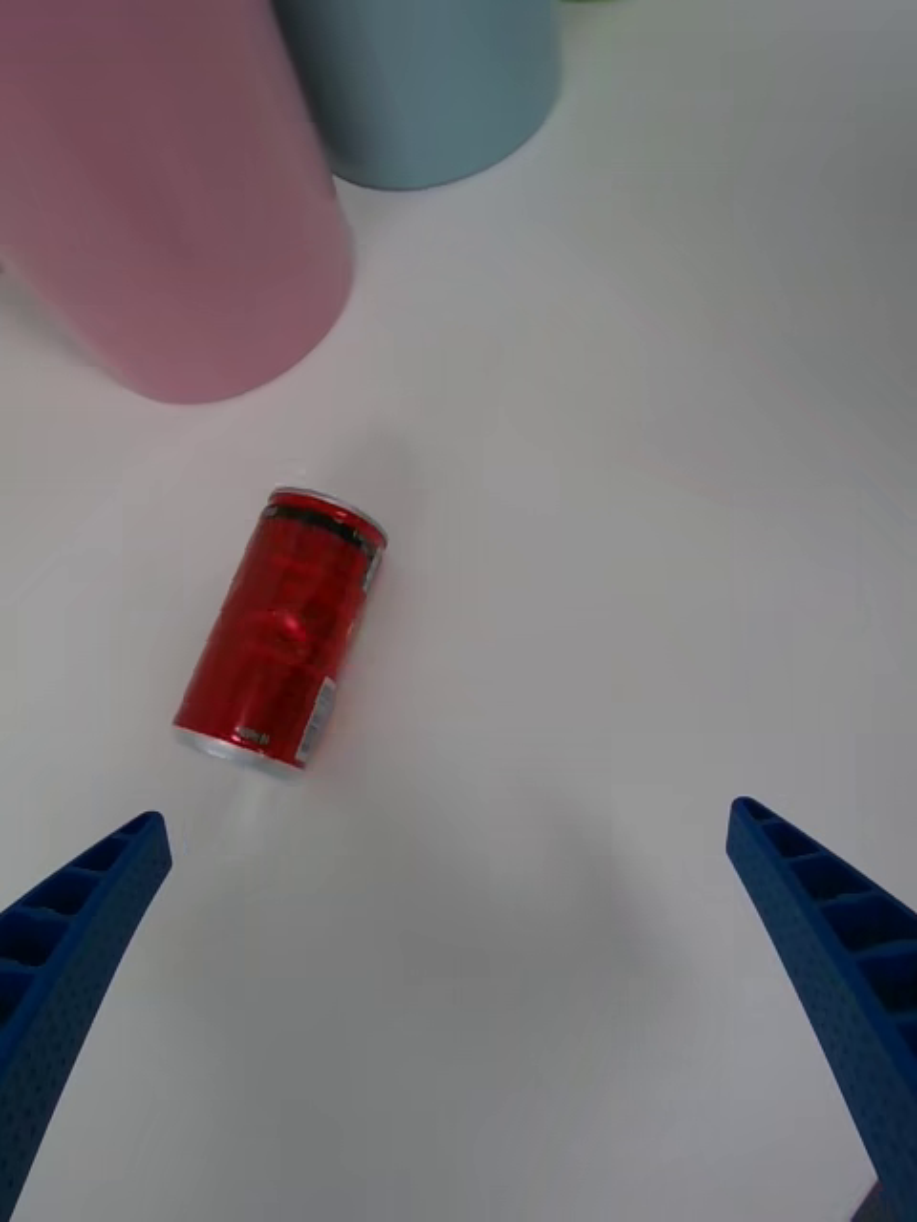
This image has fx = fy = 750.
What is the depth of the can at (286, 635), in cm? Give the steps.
Real size ≈ 10.2 cm
Opposite edges: (235, 755), (341, 507)
Apparent size = sqrt((341 - 235)^2 + (755 - 507)^2) = 270 px
Distance from the camera = focal length * real size / apparent size = 750 * 10.2 / 270 = 28.3 cm
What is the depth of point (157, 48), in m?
0.240
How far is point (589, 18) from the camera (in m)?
0.419
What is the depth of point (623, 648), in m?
0.289
